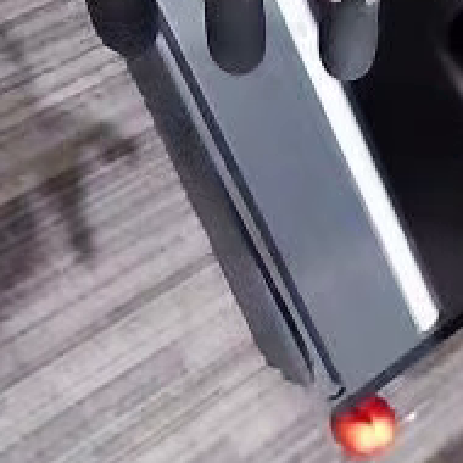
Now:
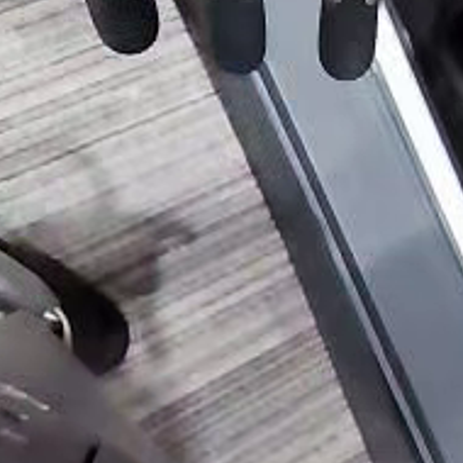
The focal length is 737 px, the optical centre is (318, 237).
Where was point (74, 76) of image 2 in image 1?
out of view
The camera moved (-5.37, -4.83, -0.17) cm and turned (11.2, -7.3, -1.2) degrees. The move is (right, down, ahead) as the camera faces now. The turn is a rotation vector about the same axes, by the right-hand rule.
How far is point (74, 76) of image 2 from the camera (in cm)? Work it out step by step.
Same point in image 1: out of view, so can't triangulate
Depth ≈ 58.0 cm
